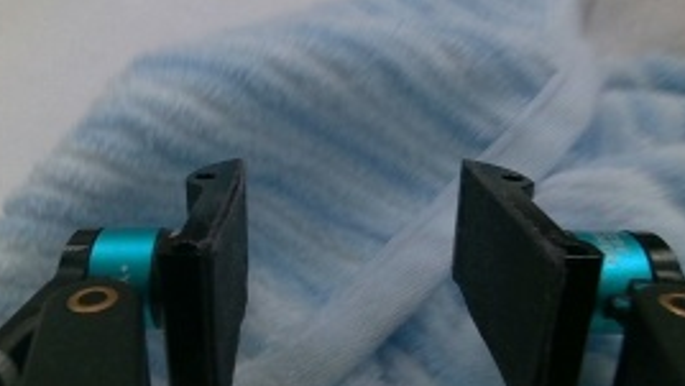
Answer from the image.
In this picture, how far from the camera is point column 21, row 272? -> 5.2 inches
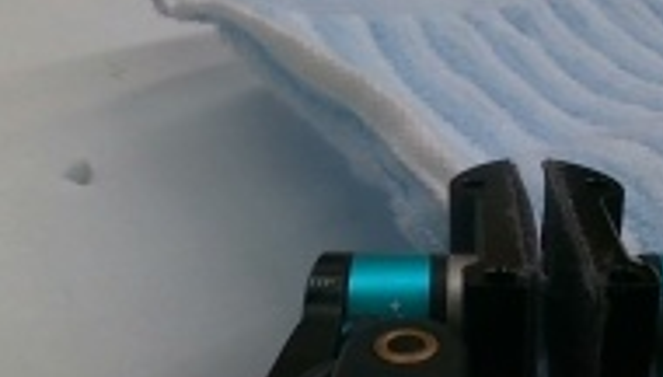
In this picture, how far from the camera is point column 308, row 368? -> 3.0 inches
